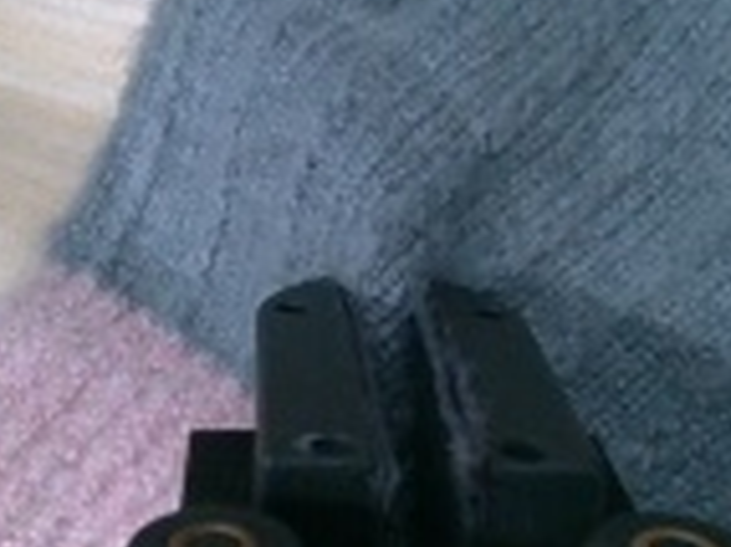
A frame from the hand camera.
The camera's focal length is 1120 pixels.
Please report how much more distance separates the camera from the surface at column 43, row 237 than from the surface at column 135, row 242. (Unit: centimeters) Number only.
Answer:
5.9
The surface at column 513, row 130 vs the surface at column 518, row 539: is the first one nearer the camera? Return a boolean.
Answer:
False
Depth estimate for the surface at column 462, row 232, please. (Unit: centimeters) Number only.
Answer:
10.2
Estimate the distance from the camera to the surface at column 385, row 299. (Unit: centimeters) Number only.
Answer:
9.9
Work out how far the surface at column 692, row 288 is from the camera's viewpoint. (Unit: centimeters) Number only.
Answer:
9.9
